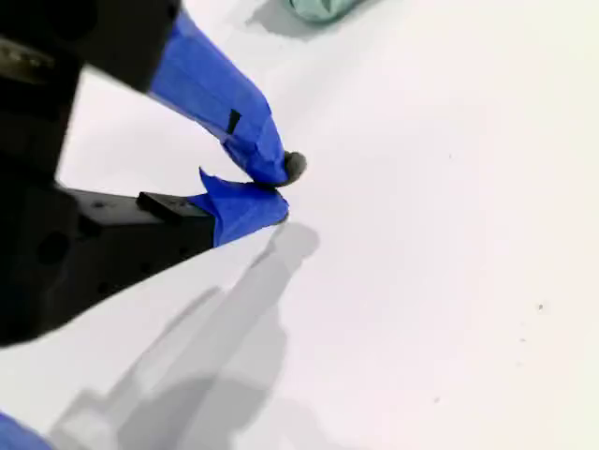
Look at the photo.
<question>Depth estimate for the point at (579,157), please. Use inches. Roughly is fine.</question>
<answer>around 5 in</answer>
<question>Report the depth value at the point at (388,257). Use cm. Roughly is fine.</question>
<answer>around 13 cm</answer>
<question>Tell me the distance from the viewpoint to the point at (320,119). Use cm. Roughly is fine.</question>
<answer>around 17 cm</answer>
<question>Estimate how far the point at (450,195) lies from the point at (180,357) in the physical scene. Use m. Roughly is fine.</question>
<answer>around 0.12 m</answer>
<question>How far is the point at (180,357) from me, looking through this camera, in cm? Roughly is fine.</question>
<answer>around 14 cm</answer>
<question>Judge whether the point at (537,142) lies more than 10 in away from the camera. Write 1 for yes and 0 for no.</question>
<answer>0</answer>
